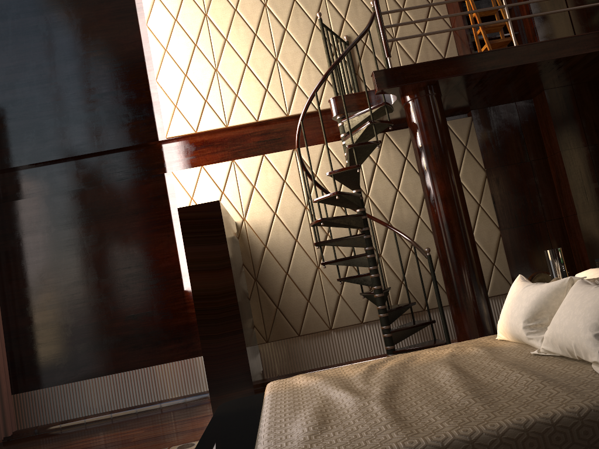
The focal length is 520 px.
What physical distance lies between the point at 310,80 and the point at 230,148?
1.04 metres

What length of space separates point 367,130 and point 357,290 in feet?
5.07

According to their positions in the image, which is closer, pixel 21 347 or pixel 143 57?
pixel 21 347

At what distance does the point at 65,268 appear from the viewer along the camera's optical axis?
16.0ft

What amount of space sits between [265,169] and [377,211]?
115 centimetres

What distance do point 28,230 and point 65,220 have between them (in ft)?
1.16

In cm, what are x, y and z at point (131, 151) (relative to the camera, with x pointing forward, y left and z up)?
(509, 165, 72)

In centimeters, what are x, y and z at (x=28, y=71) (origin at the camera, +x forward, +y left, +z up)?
(509, 266, 150)

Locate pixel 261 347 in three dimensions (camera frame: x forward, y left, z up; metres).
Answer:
(4.83, 0.35, -1.15)

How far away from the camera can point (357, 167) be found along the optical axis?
4.02 metres

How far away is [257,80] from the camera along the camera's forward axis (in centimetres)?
512

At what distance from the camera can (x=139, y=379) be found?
4755 millimetres

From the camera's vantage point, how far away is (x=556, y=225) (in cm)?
502

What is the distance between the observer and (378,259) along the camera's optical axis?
15.7 feet

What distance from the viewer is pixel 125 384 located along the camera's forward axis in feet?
15.6

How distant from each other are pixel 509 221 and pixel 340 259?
1.80m

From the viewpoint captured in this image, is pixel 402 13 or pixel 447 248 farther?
pixel 402 13

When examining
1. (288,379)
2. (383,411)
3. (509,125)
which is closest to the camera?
(383,411)

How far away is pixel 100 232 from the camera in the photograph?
16.1 feet

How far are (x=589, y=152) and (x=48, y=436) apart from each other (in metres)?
5.48

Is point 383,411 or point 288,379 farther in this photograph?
point 288,379

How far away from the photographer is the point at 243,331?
3.63 meters

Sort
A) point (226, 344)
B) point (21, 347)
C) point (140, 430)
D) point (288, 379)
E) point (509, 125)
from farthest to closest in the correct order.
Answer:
point (509, 125), point (21, 347), point (140, 430), point (226, 344), point (288, 379)
